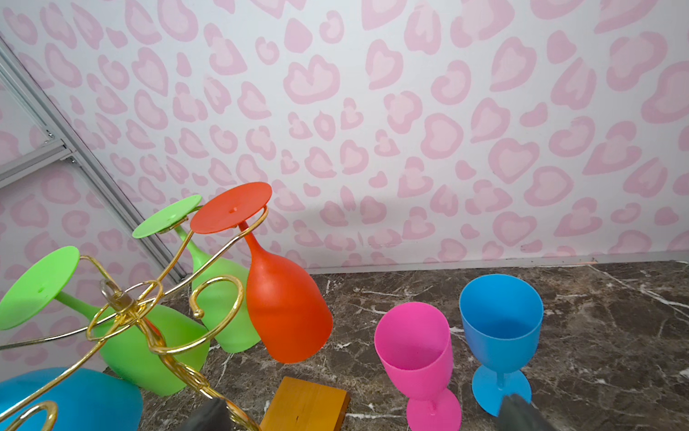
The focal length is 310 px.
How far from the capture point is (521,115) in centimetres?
45.6

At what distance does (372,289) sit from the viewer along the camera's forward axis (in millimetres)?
621

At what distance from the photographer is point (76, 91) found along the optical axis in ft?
2.22

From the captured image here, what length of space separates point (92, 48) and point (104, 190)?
30.7 centimetres

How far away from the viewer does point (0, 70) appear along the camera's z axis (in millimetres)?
654

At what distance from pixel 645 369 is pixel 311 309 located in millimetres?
431

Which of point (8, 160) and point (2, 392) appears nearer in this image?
point (2, 392)

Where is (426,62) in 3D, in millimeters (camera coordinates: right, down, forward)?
(121, -209, 461)

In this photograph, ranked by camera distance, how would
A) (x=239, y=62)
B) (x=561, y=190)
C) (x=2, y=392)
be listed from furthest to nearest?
(x=239, y=62) > (x=561, y=190) > (x=2, y=392)

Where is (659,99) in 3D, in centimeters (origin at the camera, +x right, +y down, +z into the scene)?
(42.0, -14.4, 39.5)

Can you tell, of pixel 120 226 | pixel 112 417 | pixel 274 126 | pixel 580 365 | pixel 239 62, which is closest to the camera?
pixel 112 417

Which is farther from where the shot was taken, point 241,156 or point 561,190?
point 241,156

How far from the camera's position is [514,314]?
0.34m

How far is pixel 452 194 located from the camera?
0.56 meters

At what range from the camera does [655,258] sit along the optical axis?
483 millimetres

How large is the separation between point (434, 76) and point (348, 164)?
0.20 m

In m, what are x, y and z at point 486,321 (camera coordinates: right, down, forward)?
(0.177, 0.123, 0.362)

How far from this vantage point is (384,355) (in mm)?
330

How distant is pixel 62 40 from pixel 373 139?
601mm

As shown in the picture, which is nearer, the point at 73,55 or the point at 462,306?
the point at 462,306

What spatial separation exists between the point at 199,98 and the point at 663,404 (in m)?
0.81

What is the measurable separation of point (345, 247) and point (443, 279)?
0.755 ft

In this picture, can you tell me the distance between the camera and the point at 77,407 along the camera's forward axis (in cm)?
25.5
